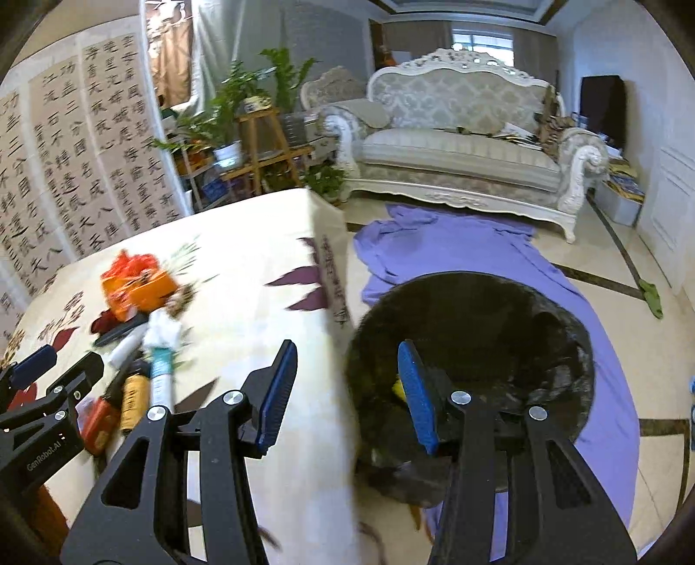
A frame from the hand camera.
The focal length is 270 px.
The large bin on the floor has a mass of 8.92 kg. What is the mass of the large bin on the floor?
8.92 kg
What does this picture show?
Gripper jaws reach into a living room with a cloth-covered table of small items, a lined bin on the floor, and an ornate sofa behind.
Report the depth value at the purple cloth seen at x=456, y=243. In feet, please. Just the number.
4.3
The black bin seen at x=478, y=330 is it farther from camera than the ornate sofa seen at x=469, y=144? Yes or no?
No.
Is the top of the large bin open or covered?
Open
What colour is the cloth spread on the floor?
Purple
